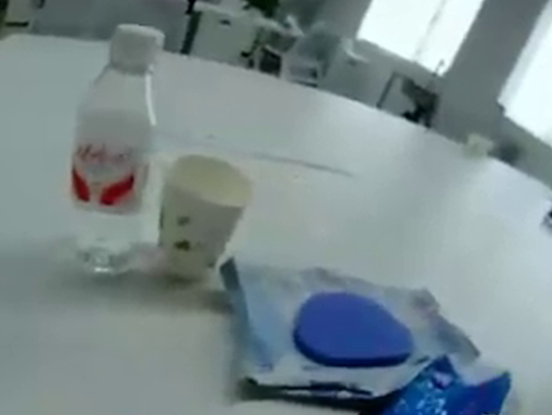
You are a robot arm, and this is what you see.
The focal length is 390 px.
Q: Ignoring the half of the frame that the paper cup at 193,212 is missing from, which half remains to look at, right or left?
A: left
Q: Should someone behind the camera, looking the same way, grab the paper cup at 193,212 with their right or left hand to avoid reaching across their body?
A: left
